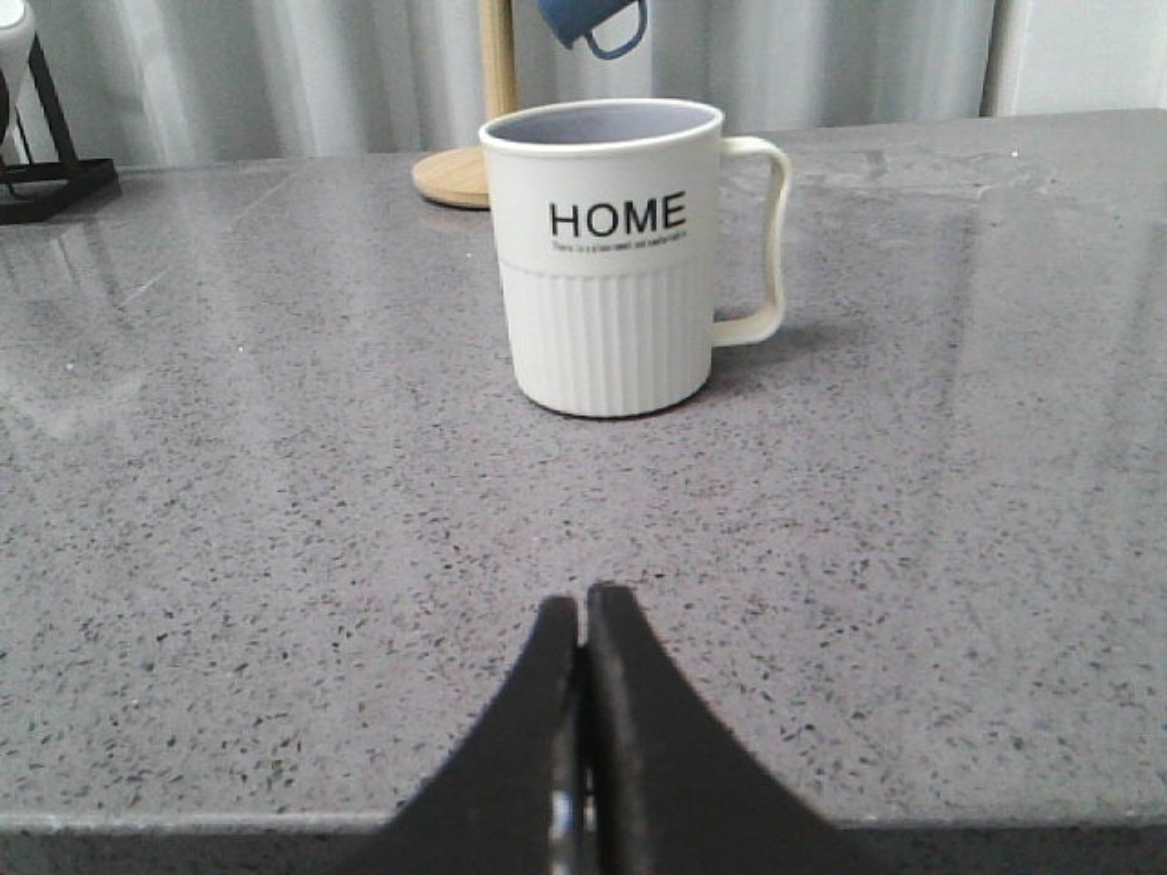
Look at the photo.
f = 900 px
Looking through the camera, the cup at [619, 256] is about 29 centimetres away.
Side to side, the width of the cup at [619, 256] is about 10 centimetres.
